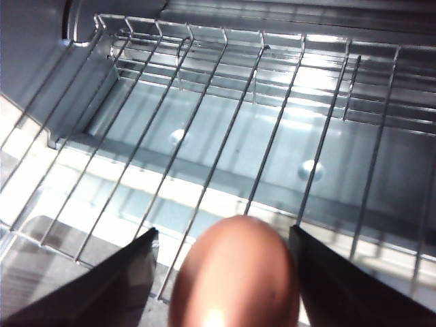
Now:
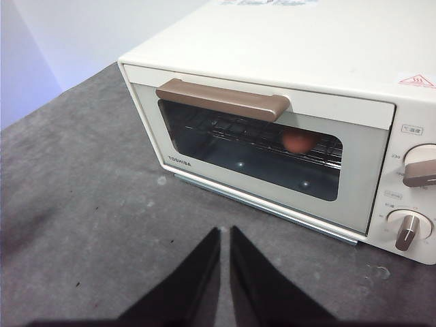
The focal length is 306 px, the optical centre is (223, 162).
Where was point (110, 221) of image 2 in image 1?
out of view
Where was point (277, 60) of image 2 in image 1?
out of view
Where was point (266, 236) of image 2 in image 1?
hidden
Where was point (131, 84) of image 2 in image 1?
out of view
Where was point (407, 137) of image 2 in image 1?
out of view
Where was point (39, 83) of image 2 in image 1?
out of view
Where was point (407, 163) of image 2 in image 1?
out of view
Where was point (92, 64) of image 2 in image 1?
out of view
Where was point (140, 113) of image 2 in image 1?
out of view
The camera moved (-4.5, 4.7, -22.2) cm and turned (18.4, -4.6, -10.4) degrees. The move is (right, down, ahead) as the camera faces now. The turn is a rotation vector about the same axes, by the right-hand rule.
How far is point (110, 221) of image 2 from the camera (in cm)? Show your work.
Match in image 1: out of view, so can't triangulate
Depth by eye ≈ 44.2 cm
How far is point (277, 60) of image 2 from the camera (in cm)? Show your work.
Match in image 1: out of view, so can't triangulate
Depth by eye ≈ 28.5 cm
